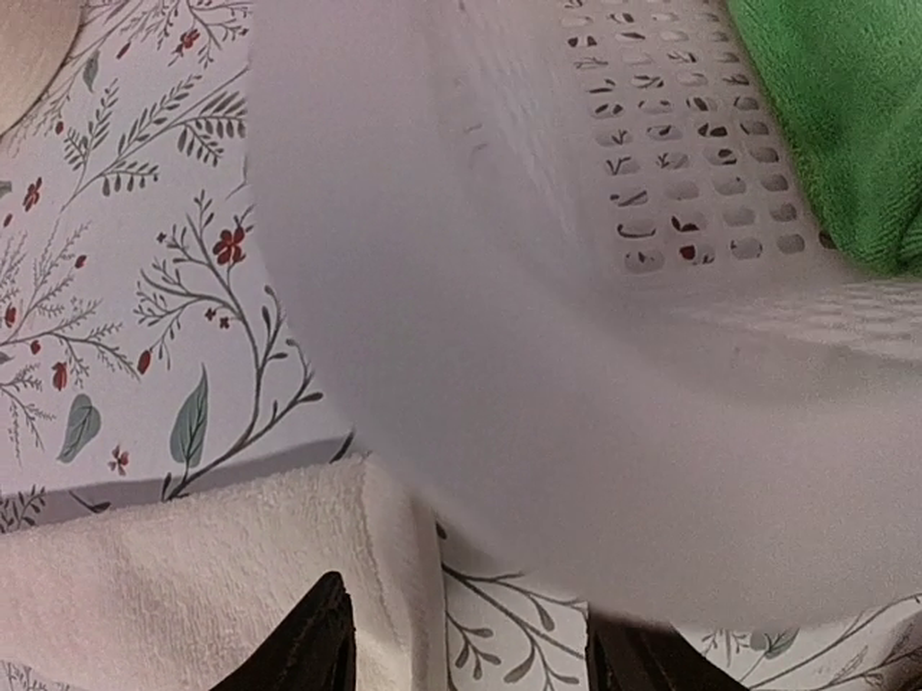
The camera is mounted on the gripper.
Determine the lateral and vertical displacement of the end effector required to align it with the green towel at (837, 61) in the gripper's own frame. 0.100 metres right, then 0.117 metres up
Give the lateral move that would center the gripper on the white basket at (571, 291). 0.028 metres right
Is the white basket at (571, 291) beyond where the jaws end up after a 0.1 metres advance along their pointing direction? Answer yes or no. no
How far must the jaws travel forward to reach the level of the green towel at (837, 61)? 0.051 metres
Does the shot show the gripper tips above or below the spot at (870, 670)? above
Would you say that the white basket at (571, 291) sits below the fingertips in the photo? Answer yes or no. no
